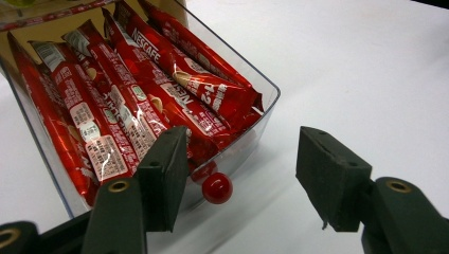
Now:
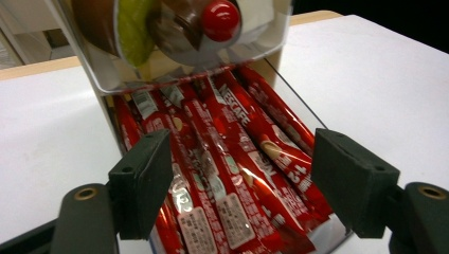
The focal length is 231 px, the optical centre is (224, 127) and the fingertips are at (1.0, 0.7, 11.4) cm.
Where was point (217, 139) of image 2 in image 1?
[124, 73]
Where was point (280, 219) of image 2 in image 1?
[187, 132]
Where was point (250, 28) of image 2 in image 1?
out of view
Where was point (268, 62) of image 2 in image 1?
[176, 1]
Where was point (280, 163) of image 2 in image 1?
[191, 88]
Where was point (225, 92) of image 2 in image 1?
[136, 36]
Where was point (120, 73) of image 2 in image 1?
out of view
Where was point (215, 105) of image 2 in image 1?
[125, 47]
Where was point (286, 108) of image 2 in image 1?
[195, 39]
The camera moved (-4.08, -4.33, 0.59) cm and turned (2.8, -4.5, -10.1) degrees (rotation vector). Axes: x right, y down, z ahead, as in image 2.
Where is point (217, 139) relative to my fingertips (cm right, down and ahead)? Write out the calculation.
In image 1: (124, 73)
Lens distortion: small
Without the rotation = (124, 73) rotated by (-2.8, 4.5, 10.1) degrees = (155, 72)
Disparity in y = 72 − 139 = -67 px
Pixels from centre = 72 − 127 = -55 px
Depth = (focal length × move down − pixels from centre × move ahead) / disparity = (231 × (-4.33) − (-55) × 0.59) / (-67) = (-1000.23 − (-32.45)) / (-67) = -967.78 / (-67) = 14.4 cm
Right of the camera = (x − centre x) × depth / focal length = (217 − 224) × 14.4 / 231 = -0.4 cm
Down from the camera = (y − centre y) × depth / focal length = (139 − 127) × 14.4 / 231 = 0.7 cm
Offset = (right, down, depth) − fingertips = (-0.4, 0.7, 14.4) − (1.0, 0.7, 11.4) = (-1.4, 0.0, 3.0) cm
Would the fingertips close on that exact spot? no
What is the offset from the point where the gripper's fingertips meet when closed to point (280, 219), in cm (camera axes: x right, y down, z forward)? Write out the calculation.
In image 1: (187, 132)
Lens distortion: small
Without the rotation = (187, 132) rotated by (-2.8, 4.5, 10.1) degrees = (204, 138)
Disparity in y = 138 − 219 = -81 px
Pixels from centre = 138 − 127 = 11 px
Depth = (focal length × move down − pixels from centre × move ahead) / disparity = (231 × (-4.33) − 11 × 0.59) / (-81) = (-1000.23 − 6.49) / (-81) = -1006.72 / (-81) = 12.4 cm
Right of the camera = (x − centre x) × depth / focal length = (280 − 224) × 12.4 / 231 = 3.0 cm
Down from the camera = (y − centre y) × depth / focal length = (219 − 127) × 12.4 / 231 = 4.9 cm
Offset = (right, down, depth) − fingertips = (3.0, 4.9, 12.4) − (1.0, 0.7, 11.4) = (2.0, 4.2, 1.0) cm
Would the fingertips close on that exact spot? no
